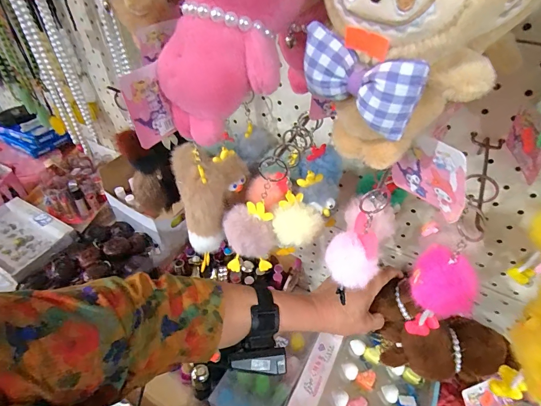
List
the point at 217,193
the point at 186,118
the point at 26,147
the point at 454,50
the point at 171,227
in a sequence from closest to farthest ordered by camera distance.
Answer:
the point at 454,50 < the point at 186,118 < the point at 217,193 < the point at 171,227 < the point at 26,147

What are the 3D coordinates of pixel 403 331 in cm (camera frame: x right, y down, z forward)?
(18.2, 17.7, 46.5)

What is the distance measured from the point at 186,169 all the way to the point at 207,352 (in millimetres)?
213

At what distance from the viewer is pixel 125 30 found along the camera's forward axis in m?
0.343

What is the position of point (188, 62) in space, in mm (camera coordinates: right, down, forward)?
(-46, -78, 187)

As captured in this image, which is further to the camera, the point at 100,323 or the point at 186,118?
the point at 100,323

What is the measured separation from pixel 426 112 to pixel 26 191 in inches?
31.04

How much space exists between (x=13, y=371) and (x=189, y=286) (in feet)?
0.581

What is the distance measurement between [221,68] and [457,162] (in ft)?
0.457

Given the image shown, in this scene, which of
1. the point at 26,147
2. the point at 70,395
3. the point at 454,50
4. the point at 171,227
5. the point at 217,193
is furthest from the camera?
the point at 26,147

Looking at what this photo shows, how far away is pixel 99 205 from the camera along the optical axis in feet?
2.154

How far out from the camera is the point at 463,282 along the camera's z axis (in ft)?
0.957

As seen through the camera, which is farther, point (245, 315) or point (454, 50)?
point (245, 315)

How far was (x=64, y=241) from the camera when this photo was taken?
610mm

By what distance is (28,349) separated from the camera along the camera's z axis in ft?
0.760

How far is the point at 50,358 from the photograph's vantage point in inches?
9.65

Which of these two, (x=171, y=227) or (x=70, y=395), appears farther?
(x=171, y=227)

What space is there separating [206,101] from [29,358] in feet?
0.698

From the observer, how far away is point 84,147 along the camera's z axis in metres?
0.497

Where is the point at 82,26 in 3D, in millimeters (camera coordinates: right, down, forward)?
(-302, -284, 534)

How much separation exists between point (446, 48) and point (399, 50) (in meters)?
0.020

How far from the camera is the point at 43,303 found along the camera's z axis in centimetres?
26.5

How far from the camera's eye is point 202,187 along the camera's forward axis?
14.41 inches
